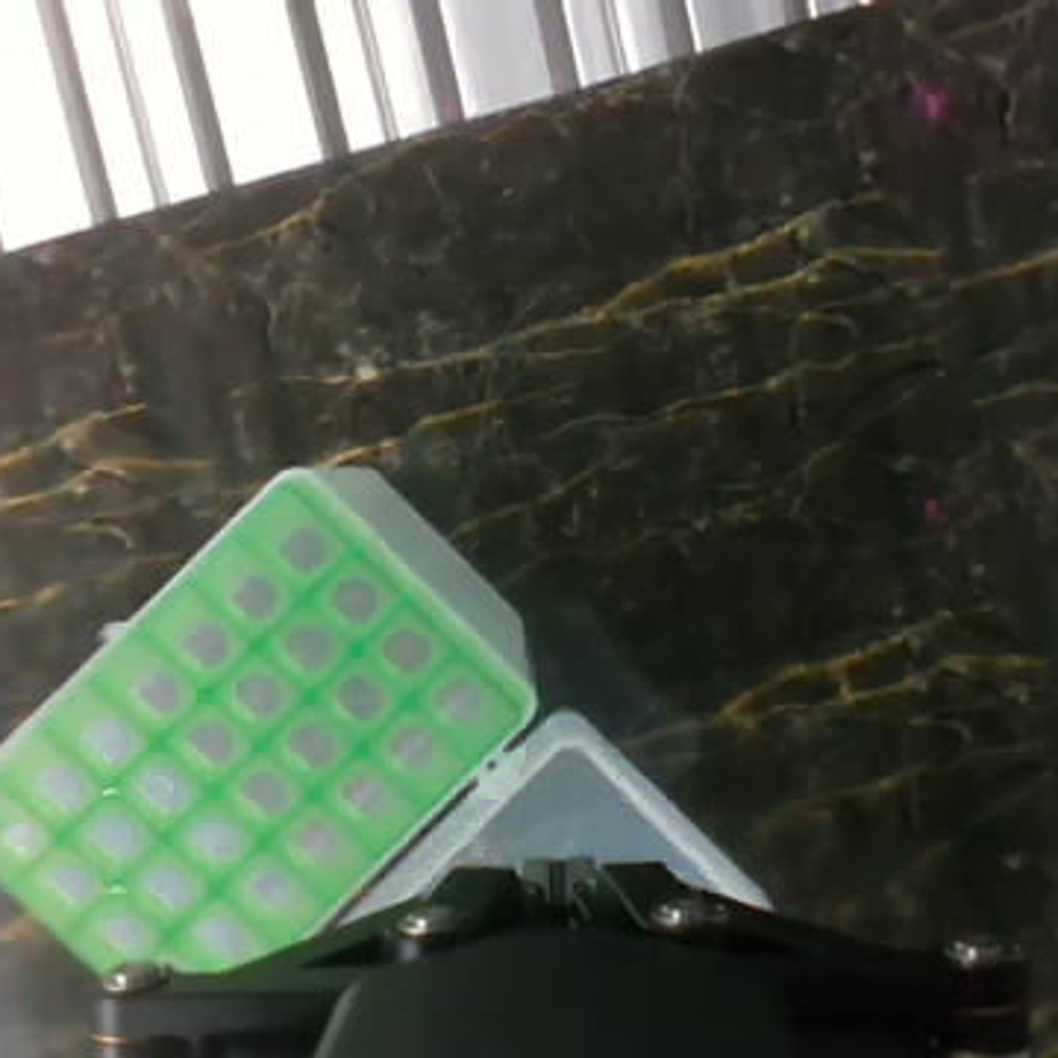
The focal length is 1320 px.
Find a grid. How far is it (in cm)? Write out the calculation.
Position in the image: (224, 774)
Edge pixels: (59, 939), (419, 579)
Apparent size = √((419 − 59)² + (939 − 579)²) = 509 px
Real size ≈ 12.7 cm
Distance = focal length × real size ÷ apparent size = 1320 × 12.7 ÷ 509 = 32.9 cm
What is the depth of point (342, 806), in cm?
32.7
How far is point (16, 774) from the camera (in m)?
0.327
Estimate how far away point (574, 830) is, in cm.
34.6
